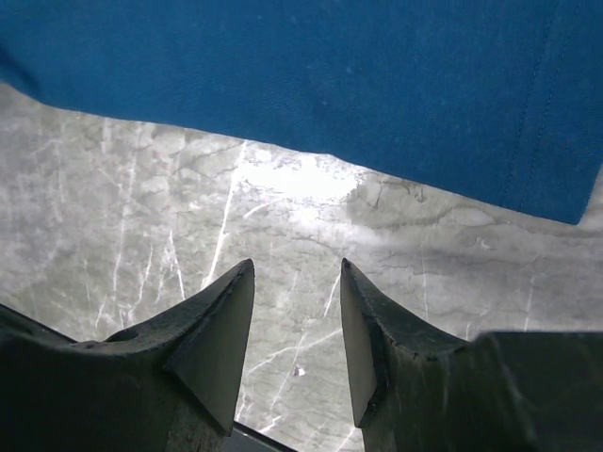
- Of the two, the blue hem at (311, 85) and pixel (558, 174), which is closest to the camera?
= pixel (558, 174)
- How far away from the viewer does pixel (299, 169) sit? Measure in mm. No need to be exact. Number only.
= 185
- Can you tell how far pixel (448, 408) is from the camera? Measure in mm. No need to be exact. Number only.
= 42
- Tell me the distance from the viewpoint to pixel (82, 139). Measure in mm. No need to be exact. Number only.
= 258
